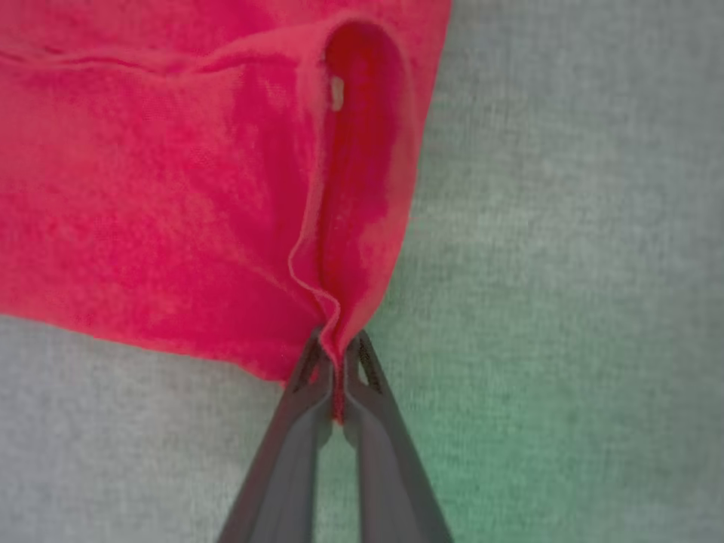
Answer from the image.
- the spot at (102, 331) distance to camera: 97 mm
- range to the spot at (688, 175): 104 mm
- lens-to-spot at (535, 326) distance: 101 mm
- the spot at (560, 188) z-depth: 103 mm
